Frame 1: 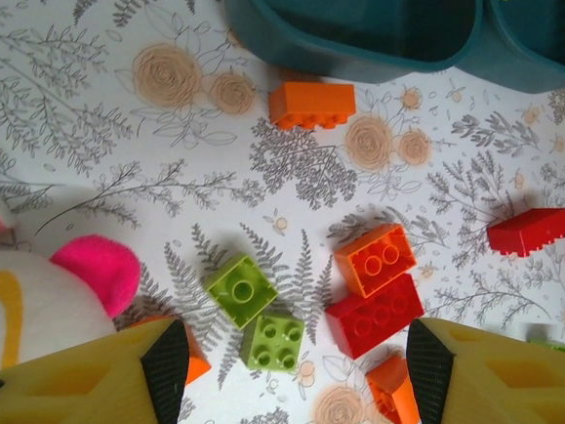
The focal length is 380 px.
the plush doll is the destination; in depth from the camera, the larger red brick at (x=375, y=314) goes closer
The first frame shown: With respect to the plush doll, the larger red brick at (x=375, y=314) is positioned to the right in the frame.
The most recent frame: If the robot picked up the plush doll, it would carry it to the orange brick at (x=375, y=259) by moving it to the right in the frame.
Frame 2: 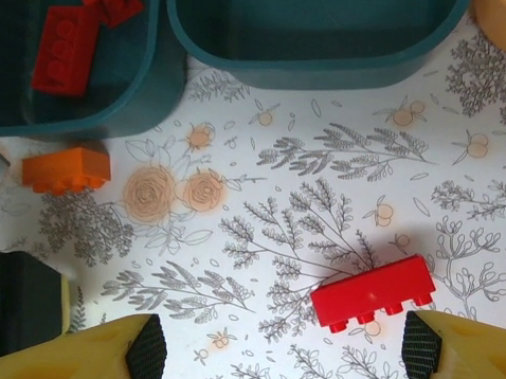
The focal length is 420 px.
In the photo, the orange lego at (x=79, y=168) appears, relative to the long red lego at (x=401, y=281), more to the left.
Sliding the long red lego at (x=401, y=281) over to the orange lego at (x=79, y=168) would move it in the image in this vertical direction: up.
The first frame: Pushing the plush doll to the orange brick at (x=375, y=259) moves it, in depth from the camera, farther
